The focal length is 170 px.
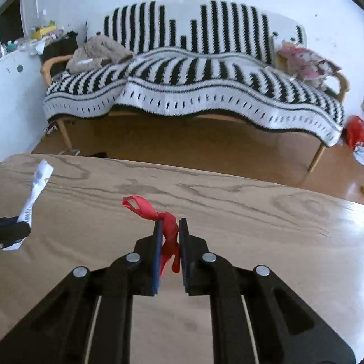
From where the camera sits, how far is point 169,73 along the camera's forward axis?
59.7 centimetres

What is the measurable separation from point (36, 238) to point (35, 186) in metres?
0.15

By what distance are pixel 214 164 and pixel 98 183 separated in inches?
30.16

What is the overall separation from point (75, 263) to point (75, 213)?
8.1 cm

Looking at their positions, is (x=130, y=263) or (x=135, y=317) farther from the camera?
(x=135, y=317)

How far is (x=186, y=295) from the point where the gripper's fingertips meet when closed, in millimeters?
96

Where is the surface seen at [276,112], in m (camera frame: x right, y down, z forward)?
(0.394, -0.287, 0.597)

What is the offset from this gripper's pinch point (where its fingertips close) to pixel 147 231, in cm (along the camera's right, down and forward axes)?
(-3.6, 2.7, 8.4)

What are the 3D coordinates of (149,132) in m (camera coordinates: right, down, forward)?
(-0.227, -0.343, 1.145)

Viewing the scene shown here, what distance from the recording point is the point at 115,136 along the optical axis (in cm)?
112.4

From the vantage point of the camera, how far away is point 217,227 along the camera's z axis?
0.710 feet

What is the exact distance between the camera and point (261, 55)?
79.2 centimetres

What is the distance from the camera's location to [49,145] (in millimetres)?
1073

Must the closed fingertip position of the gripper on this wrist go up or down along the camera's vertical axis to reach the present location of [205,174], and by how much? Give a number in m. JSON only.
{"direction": "up", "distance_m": 0.050}

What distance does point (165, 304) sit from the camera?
0.508 feet

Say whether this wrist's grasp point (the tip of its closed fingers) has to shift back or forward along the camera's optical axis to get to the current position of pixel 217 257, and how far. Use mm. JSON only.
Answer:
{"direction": "back", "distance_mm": 49}

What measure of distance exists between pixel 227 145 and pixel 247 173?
0.25 m

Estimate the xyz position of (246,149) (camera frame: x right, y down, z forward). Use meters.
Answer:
(0.411, -0.207, 1.034)

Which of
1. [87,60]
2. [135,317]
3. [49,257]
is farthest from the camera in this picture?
[87,60]

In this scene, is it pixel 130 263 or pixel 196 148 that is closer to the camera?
pixel 130 263

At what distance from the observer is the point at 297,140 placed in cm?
112.0

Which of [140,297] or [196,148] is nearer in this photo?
[140,297]

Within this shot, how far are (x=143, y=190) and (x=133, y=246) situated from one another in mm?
89

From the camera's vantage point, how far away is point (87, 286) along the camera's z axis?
0.06m

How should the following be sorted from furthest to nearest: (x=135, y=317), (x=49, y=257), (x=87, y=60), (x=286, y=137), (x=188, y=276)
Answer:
(x=286, y=137), (x=87, y=60), (x=49, y=257), (x=135, y=317), (x=188, y=276)

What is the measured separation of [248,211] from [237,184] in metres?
0.05

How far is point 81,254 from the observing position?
18.6 centimetres
